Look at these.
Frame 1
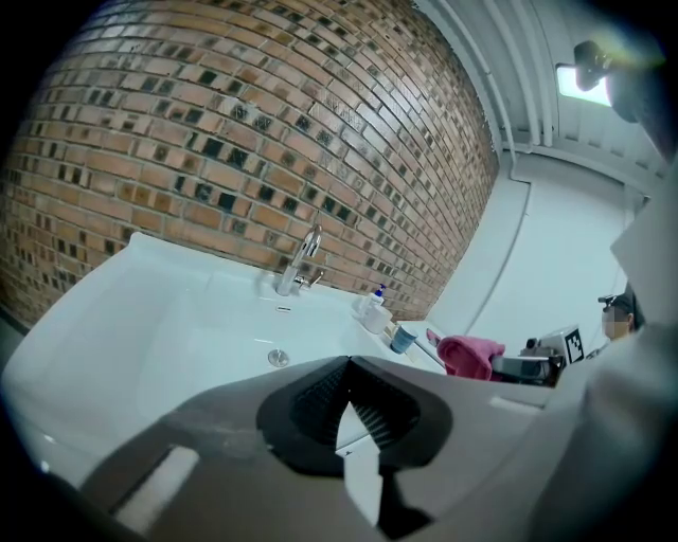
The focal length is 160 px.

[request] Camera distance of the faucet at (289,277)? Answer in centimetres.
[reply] 49.5
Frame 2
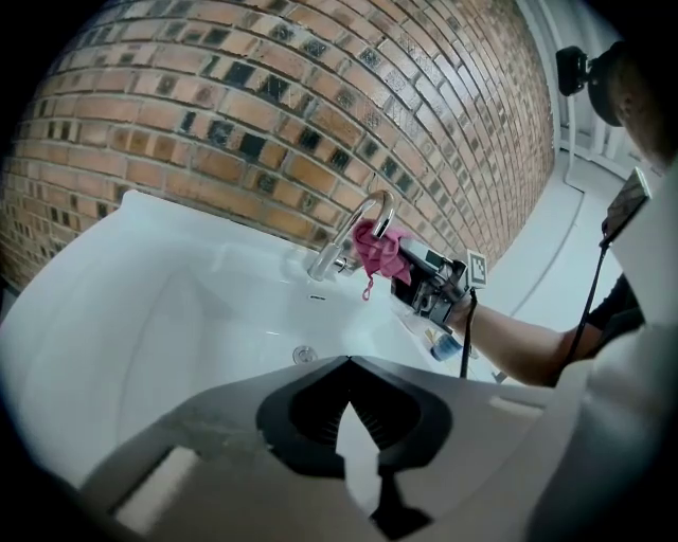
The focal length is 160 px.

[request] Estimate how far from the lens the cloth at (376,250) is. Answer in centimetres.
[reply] 24.2
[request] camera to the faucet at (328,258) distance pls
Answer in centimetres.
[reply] 38.3
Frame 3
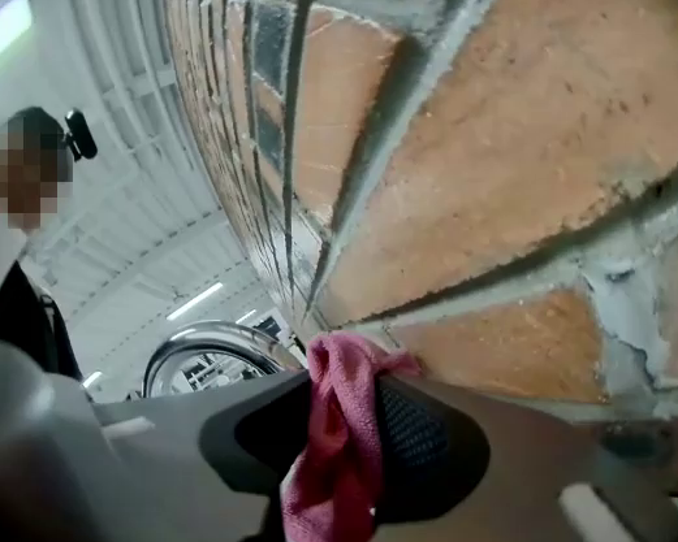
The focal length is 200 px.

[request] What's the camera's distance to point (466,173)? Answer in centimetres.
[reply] 4.2
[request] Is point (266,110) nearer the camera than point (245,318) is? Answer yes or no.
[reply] yes
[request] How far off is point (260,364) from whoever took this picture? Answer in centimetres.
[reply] 12.2
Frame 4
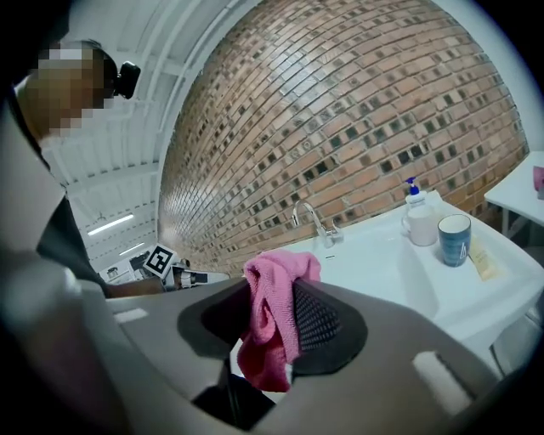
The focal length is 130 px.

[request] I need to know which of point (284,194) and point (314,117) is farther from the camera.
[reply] point (284,194)
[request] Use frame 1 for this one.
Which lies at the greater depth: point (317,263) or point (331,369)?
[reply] point (317,263)
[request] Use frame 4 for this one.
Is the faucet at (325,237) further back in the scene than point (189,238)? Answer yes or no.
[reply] no
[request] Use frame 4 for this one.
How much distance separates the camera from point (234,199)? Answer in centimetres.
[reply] 89.6
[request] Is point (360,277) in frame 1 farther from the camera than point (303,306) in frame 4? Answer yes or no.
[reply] yes
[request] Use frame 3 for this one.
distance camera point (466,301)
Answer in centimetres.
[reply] 6.4
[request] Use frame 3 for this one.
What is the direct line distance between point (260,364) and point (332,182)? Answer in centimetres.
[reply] 12.2
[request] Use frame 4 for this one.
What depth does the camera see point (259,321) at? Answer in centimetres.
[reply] 9.0
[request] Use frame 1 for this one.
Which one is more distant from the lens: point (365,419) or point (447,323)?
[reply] point (447,323)
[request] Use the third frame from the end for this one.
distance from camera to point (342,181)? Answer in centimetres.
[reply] 34.9
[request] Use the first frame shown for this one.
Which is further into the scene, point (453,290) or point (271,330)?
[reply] point (453,290)
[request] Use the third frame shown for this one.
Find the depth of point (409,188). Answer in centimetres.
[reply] 6.0
